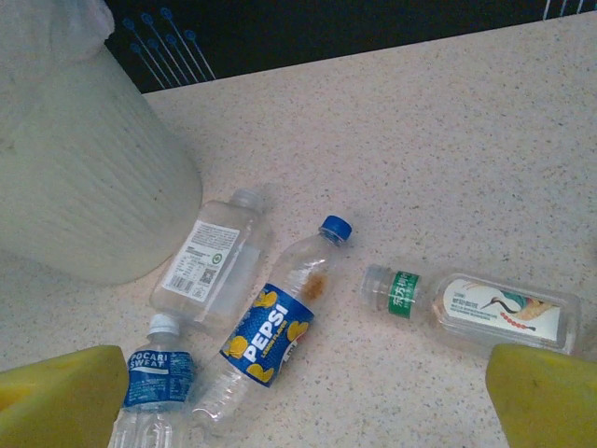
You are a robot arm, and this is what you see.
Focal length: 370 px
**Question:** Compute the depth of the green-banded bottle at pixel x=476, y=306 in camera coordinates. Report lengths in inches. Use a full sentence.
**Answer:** The distance between the lens and the green-banded bottle at pixel x=476, y=306 is 11 inches.

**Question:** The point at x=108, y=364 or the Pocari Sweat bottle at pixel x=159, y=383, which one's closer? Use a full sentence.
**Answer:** Weighing the Pocari Sweat bottle at pixel x=159, y=383 against the point at x=108, y=364 for camera distance, the nearer is the point at x=108, y=364.

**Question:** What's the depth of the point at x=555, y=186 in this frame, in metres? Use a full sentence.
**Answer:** The point at x=555, y=186 has a depth from the camera of 0.36 metres.

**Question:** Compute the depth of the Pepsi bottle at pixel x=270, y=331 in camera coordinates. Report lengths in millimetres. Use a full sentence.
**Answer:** The Pepsi bottle at pixel x=270, y=331 has a depth from the camera of 320 millimetres.

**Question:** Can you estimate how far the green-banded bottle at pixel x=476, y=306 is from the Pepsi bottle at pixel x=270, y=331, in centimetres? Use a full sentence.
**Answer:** From the Pepsi bottle at pixel x=270, y=331 to the green-banded bottle at pixel x=476, y=306 it is 17 centimetres.

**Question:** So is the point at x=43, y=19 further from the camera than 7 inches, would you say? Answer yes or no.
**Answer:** Yes.

